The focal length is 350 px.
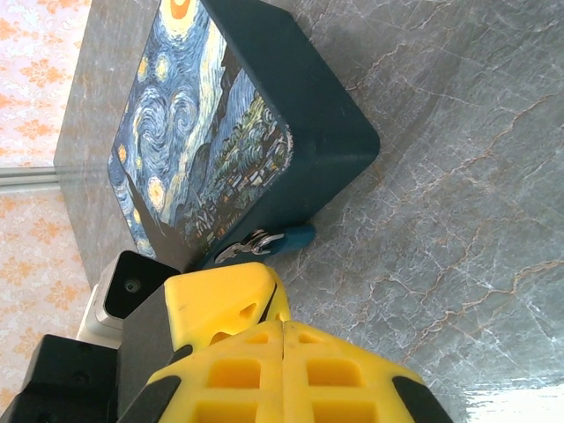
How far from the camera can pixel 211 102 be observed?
6.59 inches

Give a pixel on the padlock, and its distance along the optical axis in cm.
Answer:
[284, 239], 21.7 cm

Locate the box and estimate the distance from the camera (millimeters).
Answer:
(221, 132), 166 millimeters

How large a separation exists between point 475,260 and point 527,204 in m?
0.034

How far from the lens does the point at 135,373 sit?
0.117m

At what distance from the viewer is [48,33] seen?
0.474 m

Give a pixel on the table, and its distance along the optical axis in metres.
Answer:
(458, 176), 0.164 metres

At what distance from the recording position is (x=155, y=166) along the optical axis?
8.61 inches

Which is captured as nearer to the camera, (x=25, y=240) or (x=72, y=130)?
(x=72, y=130)

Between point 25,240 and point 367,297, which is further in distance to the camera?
point 25,240

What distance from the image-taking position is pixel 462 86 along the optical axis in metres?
0.157

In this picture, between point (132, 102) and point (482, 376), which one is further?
point (132, 102)

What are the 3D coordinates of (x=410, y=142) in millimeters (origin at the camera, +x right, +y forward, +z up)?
(65, 178, 34)

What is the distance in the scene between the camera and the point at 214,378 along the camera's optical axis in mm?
70

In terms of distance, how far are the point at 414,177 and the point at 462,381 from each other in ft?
0.355

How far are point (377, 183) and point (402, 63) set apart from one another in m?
0.064

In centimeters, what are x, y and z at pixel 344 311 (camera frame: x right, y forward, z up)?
(3.8, 22.4, -6.7)

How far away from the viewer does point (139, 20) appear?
36.3 cm

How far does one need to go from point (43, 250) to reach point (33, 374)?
0.687 metres

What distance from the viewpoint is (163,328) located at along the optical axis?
11.3cm
